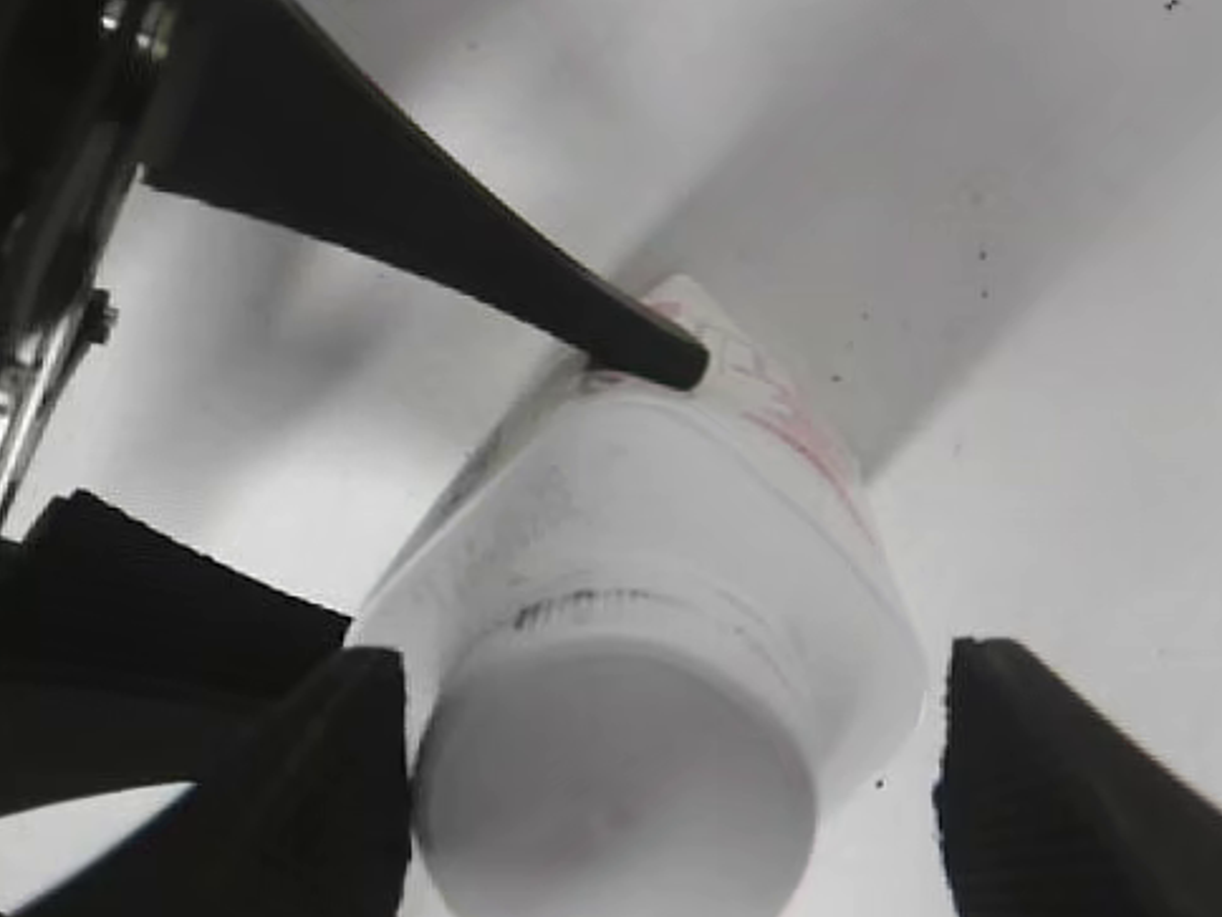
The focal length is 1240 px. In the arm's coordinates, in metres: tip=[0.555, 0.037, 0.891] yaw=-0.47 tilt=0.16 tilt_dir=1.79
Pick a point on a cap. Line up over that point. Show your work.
Cap: pixel (614, 814)
Where the gripper would land: (681, 739)
Offset right in the picture: about -0.005 m
Offset up in the picture: about -0.001 m
Picture right, in the arm's axes = (cos(yaw), sin(yaw)) = (cos(-0.47), sin(-0.47)) = (0.892, -0.453)
Picture up, in the arm's axes = (-sin(yaw), cos(yaw)) = (0.453, 0.892)
Move = offset right * picture right + offset up * picture up = -0.005 * (0.892, -0.453) + (-0.001) * (0.453, 0.892) = (-0.005, 0.001) m
New position = tip + move = (0.555, 0.037) + (-0.005, 0.001) = (0.550, 0.038) m
Length of the move = sqrt((-0.005)^2 + 0.001^2) = 0.005 m
Already lined up (within 0.02 m)? 0.005 < 0.02, so yes
